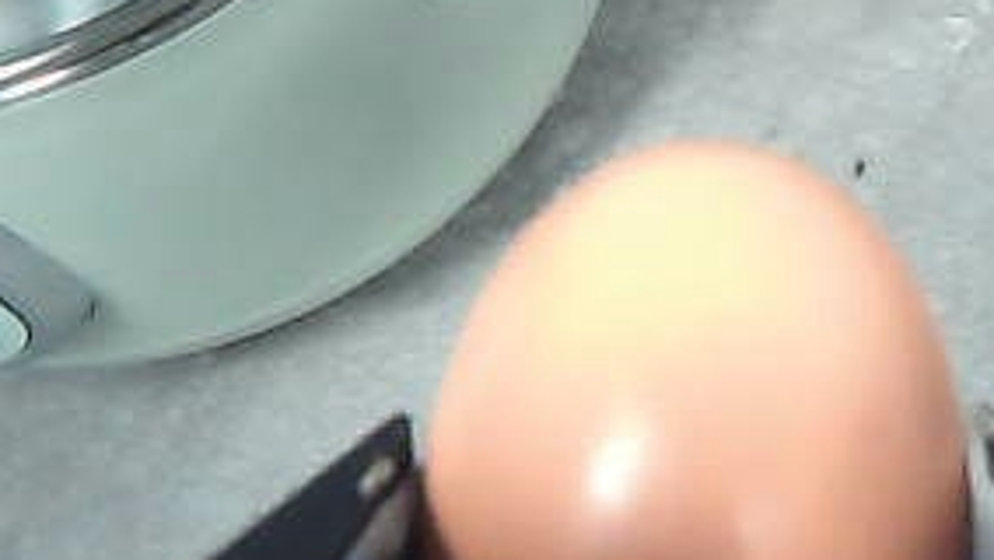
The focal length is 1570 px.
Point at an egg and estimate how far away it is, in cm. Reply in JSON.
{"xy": [691, 446], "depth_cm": 10.4}
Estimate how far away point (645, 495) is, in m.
0.103
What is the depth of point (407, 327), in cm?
38.8
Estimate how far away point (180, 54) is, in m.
0.274
